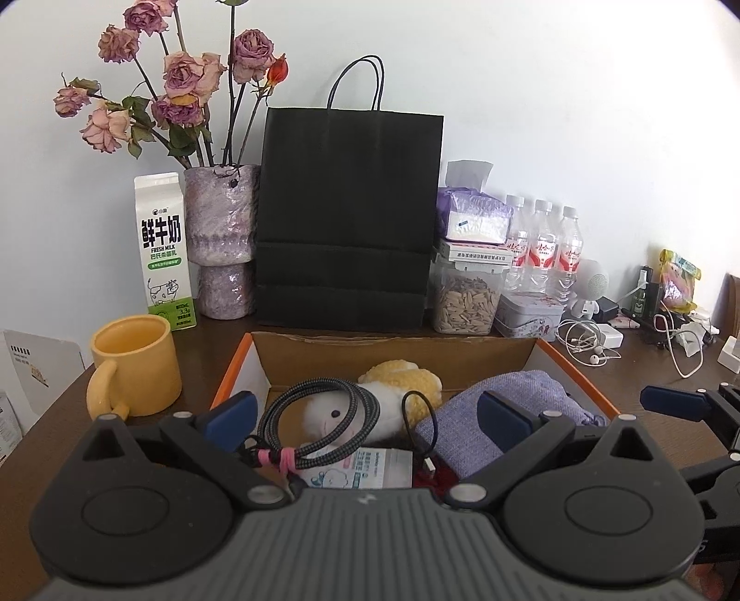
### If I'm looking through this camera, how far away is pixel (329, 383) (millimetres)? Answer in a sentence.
From the lens, pixel (329, 383) is about 265 millimetres away.

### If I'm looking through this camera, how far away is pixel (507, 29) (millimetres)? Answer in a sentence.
From the lens, pixel (507, 29) is about 450 millimetres away.

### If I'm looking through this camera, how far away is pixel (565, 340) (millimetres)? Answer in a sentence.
From the lens, pixel (565, 340) is about 523 millimetres away.

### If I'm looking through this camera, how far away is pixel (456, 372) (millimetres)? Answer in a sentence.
From the lens, pixel (456, 372) is about 379 millimetres away.

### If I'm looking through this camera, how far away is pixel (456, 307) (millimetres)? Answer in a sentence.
From the lens, pixel (456, 307) is about 518 millimetres away.

